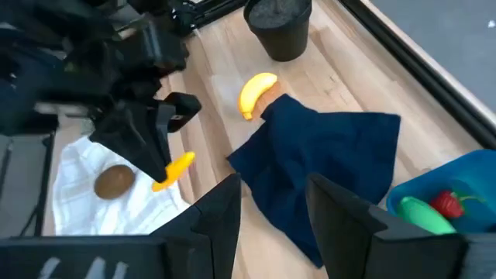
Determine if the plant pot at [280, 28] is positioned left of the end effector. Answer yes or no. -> no
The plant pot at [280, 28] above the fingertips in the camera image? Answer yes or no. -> Yes.
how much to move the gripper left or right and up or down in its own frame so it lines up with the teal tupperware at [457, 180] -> The alignment correction needed for the teal tupperware at [457, 180] in the gripper frame is 0.25 m right and 0.10 m down.
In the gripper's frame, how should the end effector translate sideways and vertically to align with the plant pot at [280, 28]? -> The in-plane displacement from the gripper axis to the plant pot at [280, 28] amounts to 0.03 m right and 0.08 m up.
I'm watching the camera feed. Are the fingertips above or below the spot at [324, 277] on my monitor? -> The fingertips appear above the spot at [324, 277] in the photo.
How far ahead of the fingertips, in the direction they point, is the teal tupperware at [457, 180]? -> Along where the gripper points, the separation between its tips and the teal tupperware at [457, 180] is 0.18 m.
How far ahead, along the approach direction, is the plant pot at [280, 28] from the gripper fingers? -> The along-axis distance from the fingertips to the plant pot at [280, 28] works out to 0.35 m.
